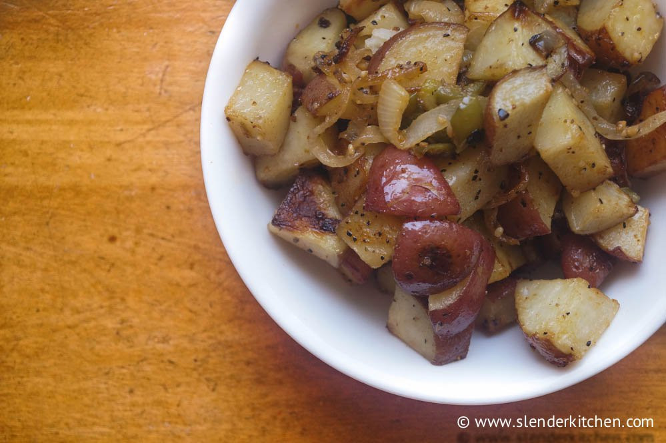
> The diced potato at (571, 144) from the red-skinned potato piece at (462, 297), distance? A rough figure will do.
around 5 centimeters
> Can you tell how far the diced potato at (571, 144) is from the camera? A rough figure will do.
around 24 centimeters
> What's the depth of the red-skinned potato piece at (462, 297) in this frame? A rough figure will do.
around 25 centimeters
